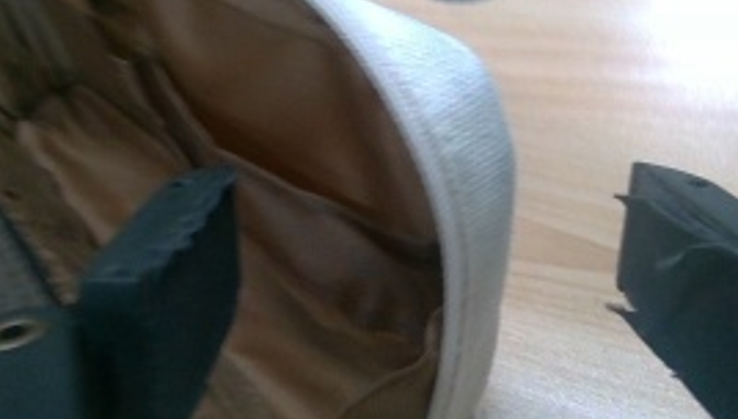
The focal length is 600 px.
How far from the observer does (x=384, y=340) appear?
16.7cm

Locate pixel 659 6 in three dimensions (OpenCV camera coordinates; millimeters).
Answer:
(116, -81, 231)

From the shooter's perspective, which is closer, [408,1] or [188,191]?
[188,191]

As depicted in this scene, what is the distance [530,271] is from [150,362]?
129 millimetres

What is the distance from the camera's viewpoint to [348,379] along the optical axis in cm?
16.4

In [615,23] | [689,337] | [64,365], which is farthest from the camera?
[615,23]

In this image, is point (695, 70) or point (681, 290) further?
point (695, 70)

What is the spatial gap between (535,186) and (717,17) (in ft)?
0.355

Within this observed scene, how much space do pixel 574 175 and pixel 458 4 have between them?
0.102 metres

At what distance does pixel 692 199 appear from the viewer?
0.083 meters

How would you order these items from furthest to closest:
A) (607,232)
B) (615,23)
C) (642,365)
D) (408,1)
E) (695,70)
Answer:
(408,1)
(615,23)
(695,70)
(607,232)
(642,365)

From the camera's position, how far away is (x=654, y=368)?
0.154m

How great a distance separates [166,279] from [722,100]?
19.9 cm

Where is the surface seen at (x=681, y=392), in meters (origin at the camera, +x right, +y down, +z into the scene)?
(0.077, 0.045, 0.150)

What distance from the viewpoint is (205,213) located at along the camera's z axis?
0.268 ft

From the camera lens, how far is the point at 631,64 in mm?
216

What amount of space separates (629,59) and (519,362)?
125 millimetres

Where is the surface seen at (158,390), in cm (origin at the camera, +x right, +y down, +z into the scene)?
(-2.4, 2.0, 7.0)

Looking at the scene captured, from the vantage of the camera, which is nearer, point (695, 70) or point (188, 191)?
point (188, 191)

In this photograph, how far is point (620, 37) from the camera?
225 mm

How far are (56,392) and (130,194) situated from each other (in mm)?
158

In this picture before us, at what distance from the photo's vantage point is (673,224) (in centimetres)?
8.2

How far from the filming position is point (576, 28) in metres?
0.232
